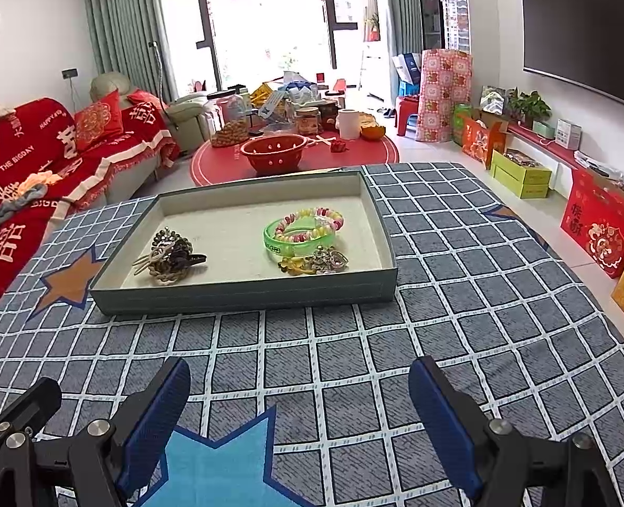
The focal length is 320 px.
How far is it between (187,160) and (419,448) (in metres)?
2.747

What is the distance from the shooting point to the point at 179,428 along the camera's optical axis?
18.5 centimetres

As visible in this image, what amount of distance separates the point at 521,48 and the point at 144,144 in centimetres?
276.2

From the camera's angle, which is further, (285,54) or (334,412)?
(285,54)

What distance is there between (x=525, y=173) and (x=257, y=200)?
1.696 metres

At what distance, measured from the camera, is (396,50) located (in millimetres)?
2800

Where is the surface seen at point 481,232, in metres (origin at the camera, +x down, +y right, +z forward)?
(-0.027, 0.201, 0.345)

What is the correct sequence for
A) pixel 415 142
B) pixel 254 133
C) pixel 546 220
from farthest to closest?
pixel 415 142 > pixel 546 220 > pixel 254 133

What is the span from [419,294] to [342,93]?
4.724 feet

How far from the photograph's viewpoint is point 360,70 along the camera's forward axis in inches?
164.54

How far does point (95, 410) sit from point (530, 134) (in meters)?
2.368

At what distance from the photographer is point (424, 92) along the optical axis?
2234 mm

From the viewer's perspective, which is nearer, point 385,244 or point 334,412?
point 334,412

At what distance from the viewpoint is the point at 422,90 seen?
224.7cm

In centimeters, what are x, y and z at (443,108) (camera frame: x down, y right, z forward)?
(-116.8, 104.8, 224.5)

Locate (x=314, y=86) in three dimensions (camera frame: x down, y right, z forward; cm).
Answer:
(-76.7, 1.6, 134.6)

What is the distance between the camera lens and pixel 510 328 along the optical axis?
0.757 ft

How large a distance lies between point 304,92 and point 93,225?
3.540 feet

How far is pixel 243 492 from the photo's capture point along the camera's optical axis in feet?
0.488

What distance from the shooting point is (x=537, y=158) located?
5.218 feet

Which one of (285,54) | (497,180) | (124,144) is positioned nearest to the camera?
(124,144)

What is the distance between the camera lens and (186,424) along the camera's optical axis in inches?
7.37

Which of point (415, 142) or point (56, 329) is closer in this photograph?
point (56, 329)
